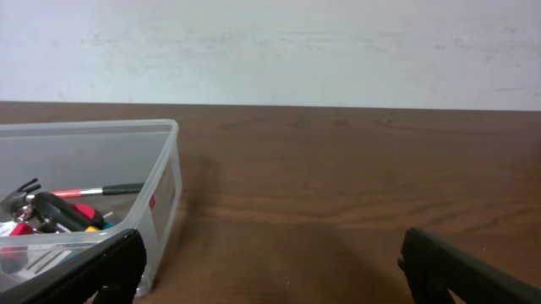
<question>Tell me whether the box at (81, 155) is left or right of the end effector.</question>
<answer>left</answer>
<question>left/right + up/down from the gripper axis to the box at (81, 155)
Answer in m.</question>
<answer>left 0.239, down 0.078</answer>
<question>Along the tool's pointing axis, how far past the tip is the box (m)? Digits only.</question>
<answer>0.238</answer>
